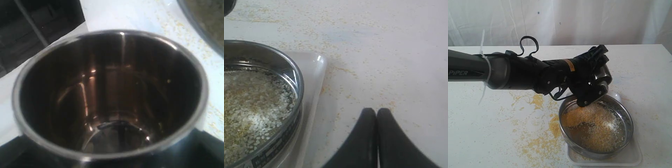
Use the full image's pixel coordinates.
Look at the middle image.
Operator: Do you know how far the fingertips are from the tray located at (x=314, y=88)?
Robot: 25 cm.
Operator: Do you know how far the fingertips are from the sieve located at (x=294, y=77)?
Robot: 22 cm.
